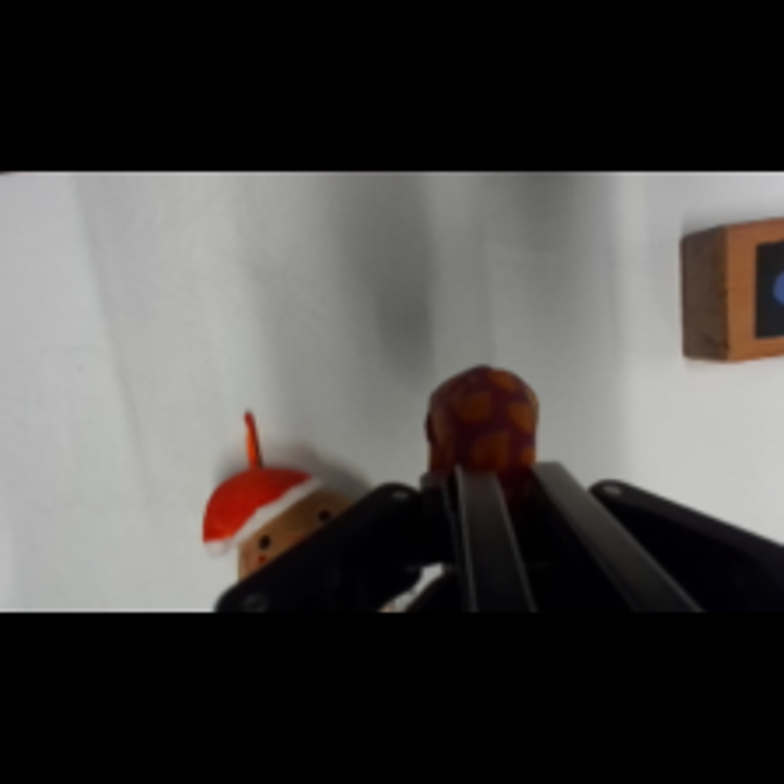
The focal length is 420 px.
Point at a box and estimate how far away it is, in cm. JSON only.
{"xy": [733, 288], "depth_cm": 27.1}
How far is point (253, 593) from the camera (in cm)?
8.0
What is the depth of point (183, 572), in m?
0.316
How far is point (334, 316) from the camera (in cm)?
29.8
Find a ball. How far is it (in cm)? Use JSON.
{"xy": [481, 421], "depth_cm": 12.6}
